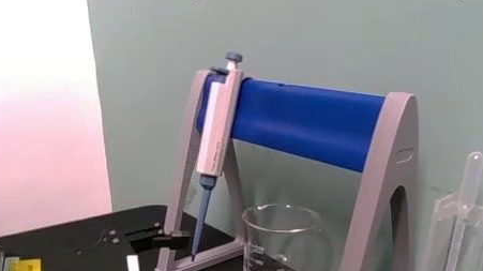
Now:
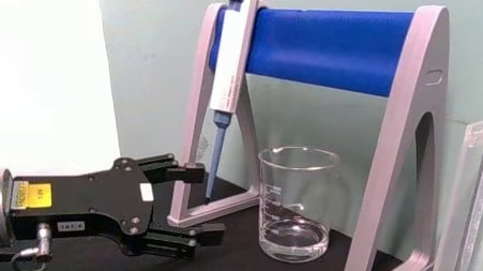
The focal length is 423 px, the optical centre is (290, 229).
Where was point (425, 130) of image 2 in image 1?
[399, 199]
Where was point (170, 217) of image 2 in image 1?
[157, 270]
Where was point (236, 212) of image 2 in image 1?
[221, 262]
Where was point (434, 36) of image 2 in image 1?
[403, 121]
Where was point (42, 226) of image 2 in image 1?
out of view
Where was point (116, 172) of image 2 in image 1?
[103, 245]
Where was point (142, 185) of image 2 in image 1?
[129, 258]
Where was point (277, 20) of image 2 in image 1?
[261, 92]
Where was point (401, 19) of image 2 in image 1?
[373, 102]
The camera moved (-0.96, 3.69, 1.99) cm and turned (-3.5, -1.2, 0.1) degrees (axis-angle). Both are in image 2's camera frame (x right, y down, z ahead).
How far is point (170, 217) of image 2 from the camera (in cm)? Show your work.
Match in image 1: (157, 270)
Lens distortion: small
Without the rotation = (157, 270) rotated by (3.5, 1.2, -0.1) degrees = (167, 244)
Shift in y = 244 - 217 = 27 px
Pixels from centre = 244 - 229 = 15 px
Depth = (focal length · move down - pixels from centre · move ahead) / shift = (423 · 3.69 - 15 · 1.99) / 27 = (1560.87 - 29.85) / 27 = 1531.02 / 27 = 56.7 cm
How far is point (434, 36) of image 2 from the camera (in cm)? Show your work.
Match in image 1: (403, 121)
Lens distortion: small
Without the rotation = (403, 121) rotated by (3.5, 1.2, -0.1) degrees = (414, 92)
Shift in y = 92 - 36 = 56 px
Pixels from centre = 92 - 229 = -137 px
Depth = (focal length · move down - pixels from centre · move ahead) / shift = (423 · 3.69 - (-137) · 1.99) / 56 = (1560.87 - (-272.63)) / 56 = 1833.5 / 56 = 32.7 cm
